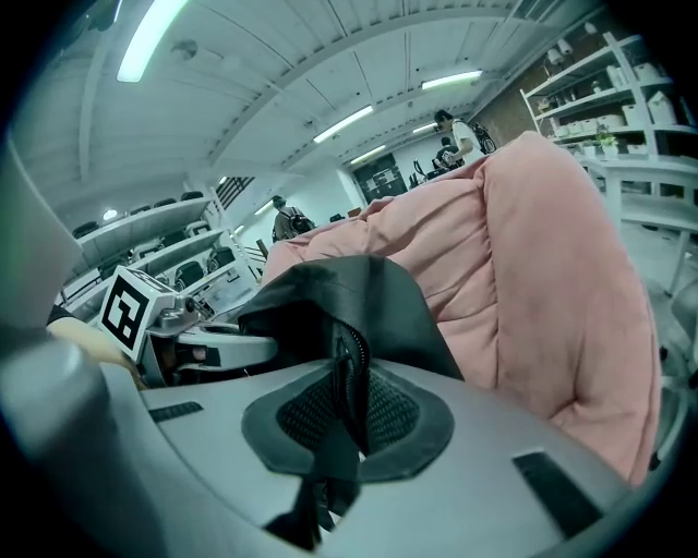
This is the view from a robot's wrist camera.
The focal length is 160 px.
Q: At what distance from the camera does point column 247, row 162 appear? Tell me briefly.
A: 267.9 cm or so.
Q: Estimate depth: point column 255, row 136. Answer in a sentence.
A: It's about 213.7 cm away.
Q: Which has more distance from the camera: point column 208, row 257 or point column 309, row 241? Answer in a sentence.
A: It would be point column 208, row 257.
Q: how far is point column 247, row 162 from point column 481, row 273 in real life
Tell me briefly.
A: ~416.6 cm
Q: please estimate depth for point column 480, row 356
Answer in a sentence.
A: It's 19.6 cm away.
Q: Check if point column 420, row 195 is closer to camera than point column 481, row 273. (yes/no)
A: No
